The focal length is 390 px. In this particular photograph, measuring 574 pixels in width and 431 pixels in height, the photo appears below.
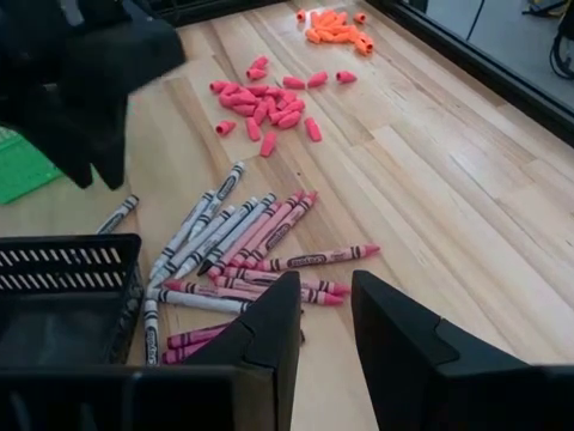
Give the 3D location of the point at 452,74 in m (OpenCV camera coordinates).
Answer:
(0.191, -0.162, 0.442)

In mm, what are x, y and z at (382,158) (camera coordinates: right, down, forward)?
(89, -53, 360)

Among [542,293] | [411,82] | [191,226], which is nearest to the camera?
[542,293]

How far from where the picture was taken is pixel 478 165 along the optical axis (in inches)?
13.68

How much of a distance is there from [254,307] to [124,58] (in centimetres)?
16.6

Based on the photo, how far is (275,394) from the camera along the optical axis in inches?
2.66

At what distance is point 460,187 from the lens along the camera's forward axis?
1.088ft

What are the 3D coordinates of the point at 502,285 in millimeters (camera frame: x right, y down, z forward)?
(153, 50, 270)

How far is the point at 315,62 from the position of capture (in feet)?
1.554

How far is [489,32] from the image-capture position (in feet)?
7.008

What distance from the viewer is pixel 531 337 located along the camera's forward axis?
246mm

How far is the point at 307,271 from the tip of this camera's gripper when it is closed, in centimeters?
18.1

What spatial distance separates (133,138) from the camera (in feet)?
1.308

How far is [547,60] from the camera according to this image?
192.8 centimetres

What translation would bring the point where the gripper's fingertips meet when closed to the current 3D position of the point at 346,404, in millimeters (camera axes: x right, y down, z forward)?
(22, 92, 118)

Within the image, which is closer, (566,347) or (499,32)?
(566,347)

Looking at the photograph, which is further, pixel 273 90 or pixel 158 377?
pixel 273 90

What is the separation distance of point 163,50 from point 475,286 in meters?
0.253

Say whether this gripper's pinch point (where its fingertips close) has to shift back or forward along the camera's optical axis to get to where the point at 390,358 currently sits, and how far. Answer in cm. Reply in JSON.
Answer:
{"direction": "back", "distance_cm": 2.9}

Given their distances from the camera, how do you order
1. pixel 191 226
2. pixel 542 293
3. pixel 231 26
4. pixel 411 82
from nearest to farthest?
pixel 542 293
pixel 191 226
pixel 411 82
pixel 231 26

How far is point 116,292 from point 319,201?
17.3 cm

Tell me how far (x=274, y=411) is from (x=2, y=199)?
373 mm

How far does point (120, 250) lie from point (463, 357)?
0.783 feet

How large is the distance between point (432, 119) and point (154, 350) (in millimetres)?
331

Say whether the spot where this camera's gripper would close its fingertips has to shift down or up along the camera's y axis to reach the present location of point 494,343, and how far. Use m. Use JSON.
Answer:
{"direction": "down", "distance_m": 0.063}

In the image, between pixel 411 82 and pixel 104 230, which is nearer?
pixel 104 230

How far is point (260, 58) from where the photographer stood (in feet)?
1.545
